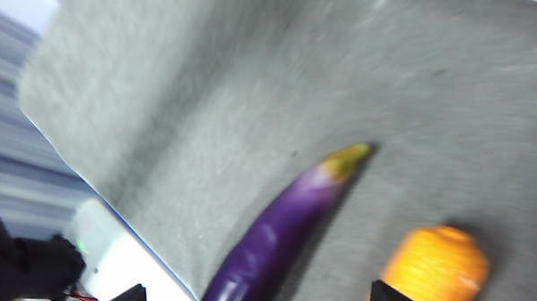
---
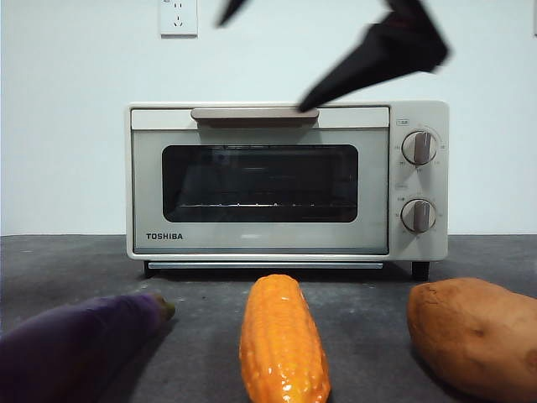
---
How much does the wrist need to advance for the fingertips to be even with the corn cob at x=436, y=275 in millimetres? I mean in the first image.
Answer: 90 mm
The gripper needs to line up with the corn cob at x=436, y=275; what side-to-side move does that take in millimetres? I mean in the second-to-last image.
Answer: 98 mm right
